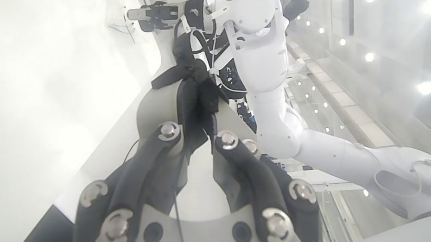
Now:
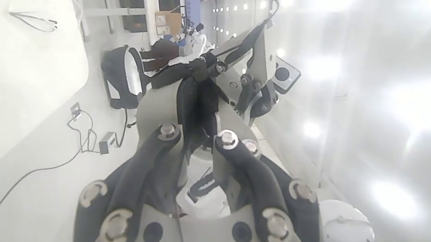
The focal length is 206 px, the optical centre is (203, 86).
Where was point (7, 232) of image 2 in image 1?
hidden
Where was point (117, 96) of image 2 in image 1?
hidden
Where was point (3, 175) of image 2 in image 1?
[122, 141]
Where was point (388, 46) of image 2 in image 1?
out of view
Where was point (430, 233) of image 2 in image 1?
out of view
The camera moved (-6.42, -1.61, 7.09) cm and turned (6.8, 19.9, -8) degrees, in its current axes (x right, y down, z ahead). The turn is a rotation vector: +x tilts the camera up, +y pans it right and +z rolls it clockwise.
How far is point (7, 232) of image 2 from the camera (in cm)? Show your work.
Same point in image 1: hidden, so can't triangulate
Depth by eye ≈ 97.6 cm
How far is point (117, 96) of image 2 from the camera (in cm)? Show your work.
Same point in image 1: hidden, so can't triangulate
Depth by eye ≈ 228.0 cm
